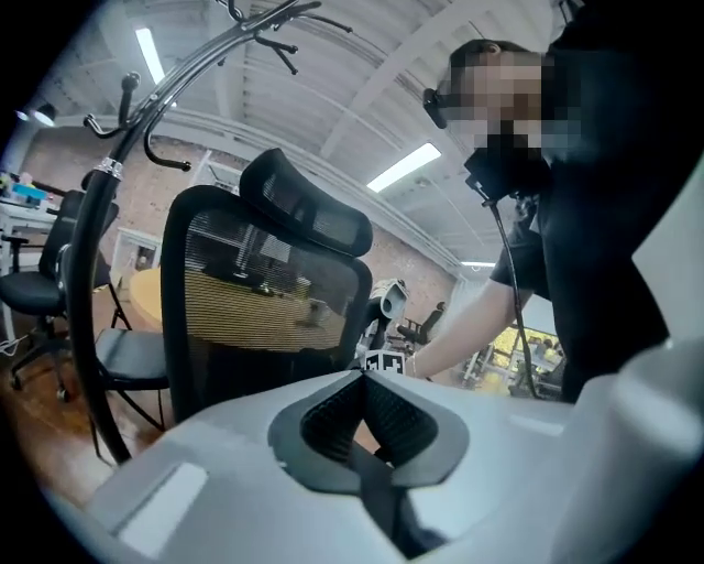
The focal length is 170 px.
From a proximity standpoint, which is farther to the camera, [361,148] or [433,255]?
[433,255]

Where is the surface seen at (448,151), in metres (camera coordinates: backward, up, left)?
(-1.650, 1.763, -1.199)

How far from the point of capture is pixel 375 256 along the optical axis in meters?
3.386

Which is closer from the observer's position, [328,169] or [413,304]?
[328,169]

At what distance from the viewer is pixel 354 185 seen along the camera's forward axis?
260.1 cm

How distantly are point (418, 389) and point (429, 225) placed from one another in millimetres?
3927

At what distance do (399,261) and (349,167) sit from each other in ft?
7.199

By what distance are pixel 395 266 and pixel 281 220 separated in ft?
11.446

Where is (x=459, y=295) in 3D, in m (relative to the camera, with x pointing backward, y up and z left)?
(-4.378, -0.274, -2.987)

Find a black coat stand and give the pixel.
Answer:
(98, 220)

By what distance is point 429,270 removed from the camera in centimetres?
416.9

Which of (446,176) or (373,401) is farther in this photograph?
(446,176)

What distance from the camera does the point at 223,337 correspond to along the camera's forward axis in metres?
0.254

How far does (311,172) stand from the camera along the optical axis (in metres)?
2.480

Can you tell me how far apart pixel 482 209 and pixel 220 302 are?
134.60 inches

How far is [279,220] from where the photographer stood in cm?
32.1

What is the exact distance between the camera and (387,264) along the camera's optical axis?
3548 mm

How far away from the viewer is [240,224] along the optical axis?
0.868 ft
